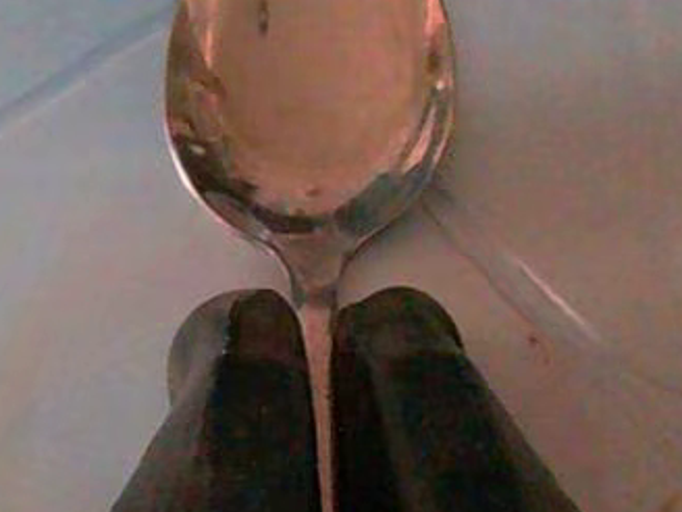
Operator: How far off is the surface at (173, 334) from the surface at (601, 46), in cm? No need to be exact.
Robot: About 8 cm.
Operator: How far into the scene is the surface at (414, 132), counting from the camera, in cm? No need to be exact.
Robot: About 12 cm.
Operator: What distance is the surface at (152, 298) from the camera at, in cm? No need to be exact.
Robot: It's about 11 cm away.
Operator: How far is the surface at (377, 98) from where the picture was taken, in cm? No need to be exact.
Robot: The surface at (377, 98) sits about 12 cm away.
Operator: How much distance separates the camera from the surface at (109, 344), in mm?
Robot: Somewhere near 105 mm.
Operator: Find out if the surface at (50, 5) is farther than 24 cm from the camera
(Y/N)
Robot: N.
